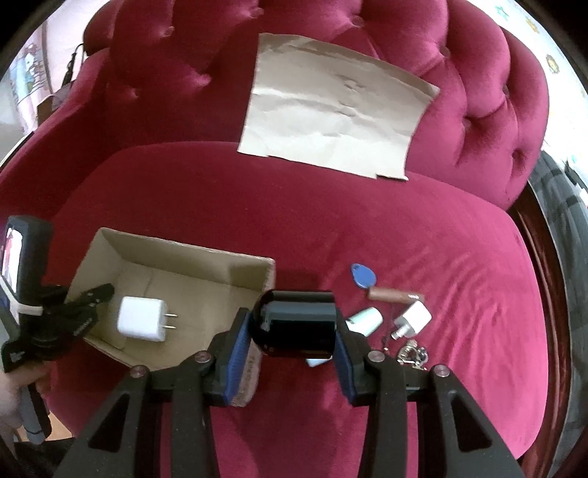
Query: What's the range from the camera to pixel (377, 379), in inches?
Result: Looks like 2.5 in.
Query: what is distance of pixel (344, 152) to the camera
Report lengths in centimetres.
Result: Roughly 36.7 cm from the viewpoint.
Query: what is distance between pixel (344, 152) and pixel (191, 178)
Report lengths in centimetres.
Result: I'd say 26.8 cm.
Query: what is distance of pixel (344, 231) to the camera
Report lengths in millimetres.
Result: 293 mm or so.
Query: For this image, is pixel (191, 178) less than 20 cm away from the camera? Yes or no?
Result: No.
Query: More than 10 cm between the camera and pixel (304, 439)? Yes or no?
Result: Yes.
